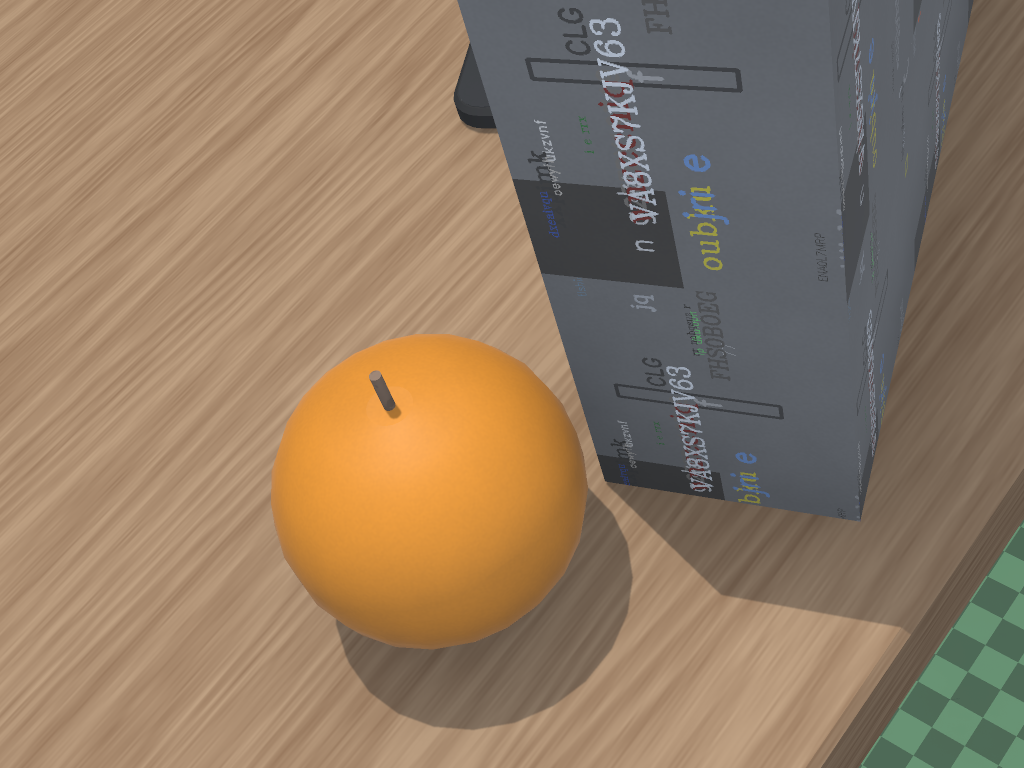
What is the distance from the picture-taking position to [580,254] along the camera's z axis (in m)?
0.280

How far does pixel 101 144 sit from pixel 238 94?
46 millimetres

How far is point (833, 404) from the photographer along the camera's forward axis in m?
0.294

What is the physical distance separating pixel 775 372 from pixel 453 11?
0.223 m

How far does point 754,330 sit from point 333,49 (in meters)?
0.235

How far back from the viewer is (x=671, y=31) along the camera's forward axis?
0.748ft

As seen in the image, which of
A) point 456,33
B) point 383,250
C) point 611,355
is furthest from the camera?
point 456,33

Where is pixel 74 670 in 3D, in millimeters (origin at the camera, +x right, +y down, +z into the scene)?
(-104, 68, 349)

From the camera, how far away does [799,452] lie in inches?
12.28

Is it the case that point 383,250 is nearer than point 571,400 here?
No

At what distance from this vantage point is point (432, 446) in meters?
0.289

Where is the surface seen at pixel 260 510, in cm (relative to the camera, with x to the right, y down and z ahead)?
(-6.2, 3.1, 36.6)

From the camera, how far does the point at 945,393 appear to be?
34.3 centimetres

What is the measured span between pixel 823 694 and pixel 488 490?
8.3 cm

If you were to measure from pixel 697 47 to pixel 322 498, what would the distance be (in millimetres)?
119

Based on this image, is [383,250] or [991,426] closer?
[991,426]

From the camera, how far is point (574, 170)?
0.261m

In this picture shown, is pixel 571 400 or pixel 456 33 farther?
pixel 456 33

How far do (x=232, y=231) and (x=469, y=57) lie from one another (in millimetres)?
87

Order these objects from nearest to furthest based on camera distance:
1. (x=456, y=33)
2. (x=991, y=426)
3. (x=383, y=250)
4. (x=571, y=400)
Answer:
(x=991, y=426)
(x=571, y=400)
(x=383, y=250)
(x=456, y=33)

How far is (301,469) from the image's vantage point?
29.8 centimetres

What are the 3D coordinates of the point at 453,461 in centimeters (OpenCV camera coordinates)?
(-1.1, 1.5, 28.8)

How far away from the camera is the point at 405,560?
288 mm
